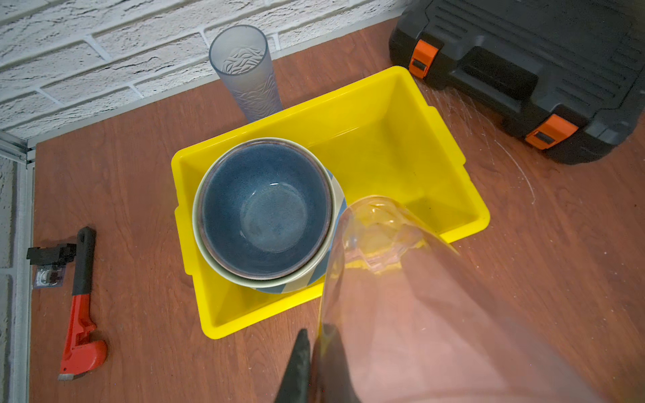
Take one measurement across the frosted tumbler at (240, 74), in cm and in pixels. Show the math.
Real size: about 7.4 cm
Edges: (223, 82), (271, 62)
Size in pixels = sqrt((271 - 223)^2 + (82 - 62)^2) = 52 px
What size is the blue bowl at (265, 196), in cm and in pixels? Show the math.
Real size: about 14.5 cm
Edges: (204, 179), (323, 239)
Size in pixels = sqrt((323 - 204)^2 + (239 - 179)^2) = 133 px
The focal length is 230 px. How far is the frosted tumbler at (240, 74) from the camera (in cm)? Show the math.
Depth = focal length * real size / size in pixels = 230 * 7.4 / 52 = 32.7 cm
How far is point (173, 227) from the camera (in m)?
0.406
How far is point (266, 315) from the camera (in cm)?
26.3
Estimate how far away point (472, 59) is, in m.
0.382
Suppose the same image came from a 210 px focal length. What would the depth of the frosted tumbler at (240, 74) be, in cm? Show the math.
Depth = focal length * real size / size in pixels = 210 * 7.4 / 52 = 29.9 cm
